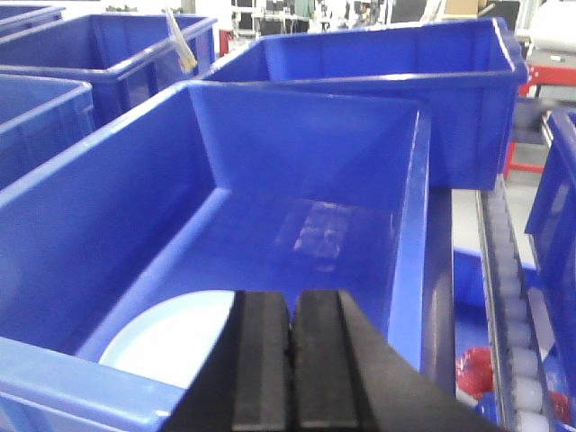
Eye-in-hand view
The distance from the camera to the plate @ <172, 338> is 0.41 meters.
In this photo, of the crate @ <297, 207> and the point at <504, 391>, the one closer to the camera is the point at <504, 391>.
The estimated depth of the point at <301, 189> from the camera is 0.68 meters.
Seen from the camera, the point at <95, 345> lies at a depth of 0.44 meters.
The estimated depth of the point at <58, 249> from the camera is 0.43 meters.
